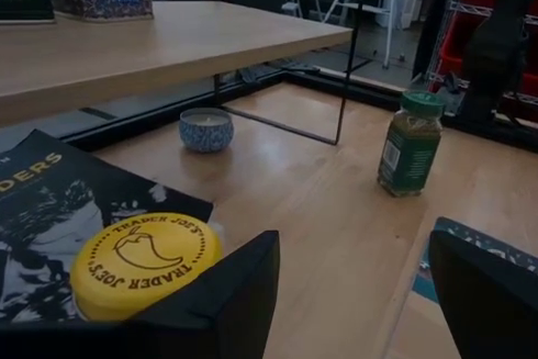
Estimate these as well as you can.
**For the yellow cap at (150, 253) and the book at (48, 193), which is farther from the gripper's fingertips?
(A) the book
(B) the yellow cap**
A

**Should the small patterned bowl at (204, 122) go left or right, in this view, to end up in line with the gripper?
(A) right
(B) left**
A

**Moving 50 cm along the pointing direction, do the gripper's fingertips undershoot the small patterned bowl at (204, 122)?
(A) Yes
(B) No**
B

